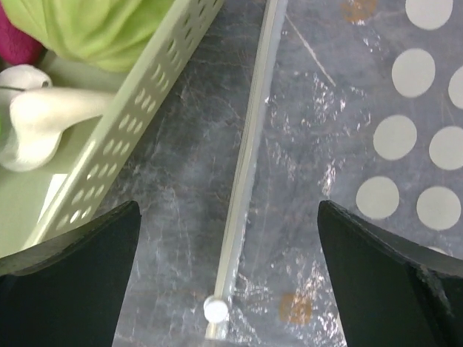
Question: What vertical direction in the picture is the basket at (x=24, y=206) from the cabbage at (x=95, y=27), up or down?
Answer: down

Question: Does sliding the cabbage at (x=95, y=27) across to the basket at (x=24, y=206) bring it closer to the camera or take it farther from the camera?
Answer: farther

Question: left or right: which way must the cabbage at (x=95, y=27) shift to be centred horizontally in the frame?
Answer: right

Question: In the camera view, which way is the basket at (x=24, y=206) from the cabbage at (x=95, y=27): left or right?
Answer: left

